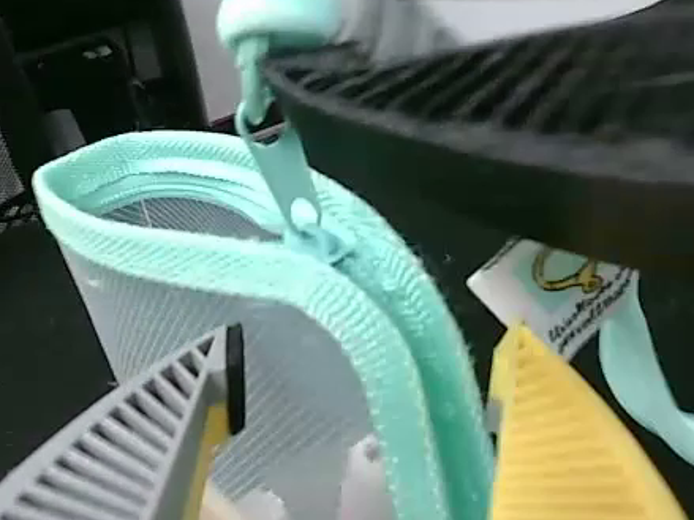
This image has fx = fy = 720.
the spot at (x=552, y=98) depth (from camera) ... 65 mm
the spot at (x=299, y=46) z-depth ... 88 mm
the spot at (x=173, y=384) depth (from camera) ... 109 mm
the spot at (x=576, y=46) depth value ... 69 mm
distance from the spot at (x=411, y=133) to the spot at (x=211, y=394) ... 59 mm
